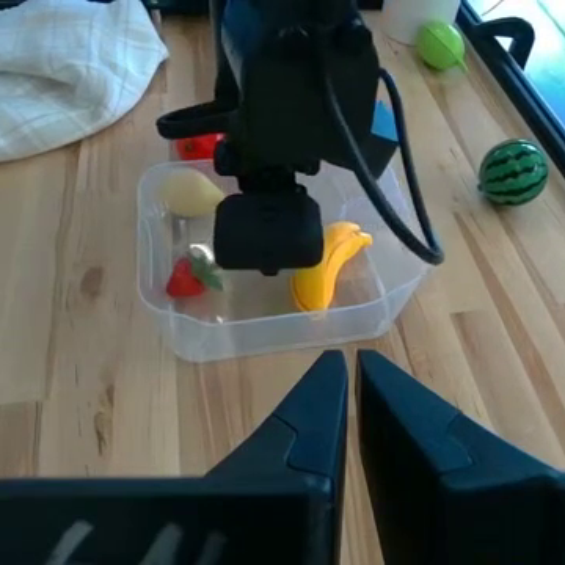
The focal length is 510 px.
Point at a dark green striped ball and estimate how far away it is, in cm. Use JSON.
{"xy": [512, 167], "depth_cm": 47.6}
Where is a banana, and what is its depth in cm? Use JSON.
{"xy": [314, 281], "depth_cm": 40.0}
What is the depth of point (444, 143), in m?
0.570
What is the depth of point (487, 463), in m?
0.061
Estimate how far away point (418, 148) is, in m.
0.562
